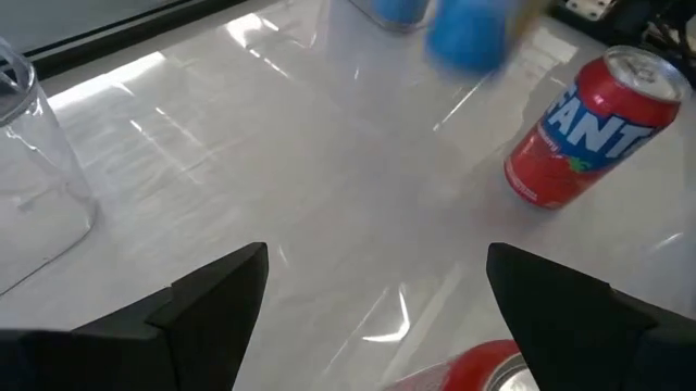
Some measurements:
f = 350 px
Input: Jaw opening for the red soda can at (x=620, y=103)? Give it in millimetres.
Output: 61 mm.
